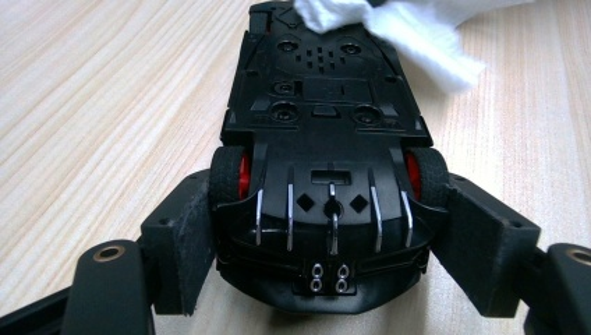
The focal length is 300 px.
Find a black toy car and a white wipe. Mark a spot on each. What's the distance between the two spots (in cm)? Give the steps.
Black toy car: at (326, 168), depth ≈ 7.8 cm
White wipe: at (416, 24), depth ≈ 14.7 cm
Offset in the image plane ≈ 8.7 cm
Depth offset = 14.7 - 7.8 = 6.9 cm
Distance = √(offset in the image plane² + depth offset²) = √(8.7² + 6.9²) = 11.1 cm
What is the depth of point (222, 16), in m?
0.20
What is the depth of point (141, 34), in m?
0.20
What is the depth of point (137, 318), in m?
0.04
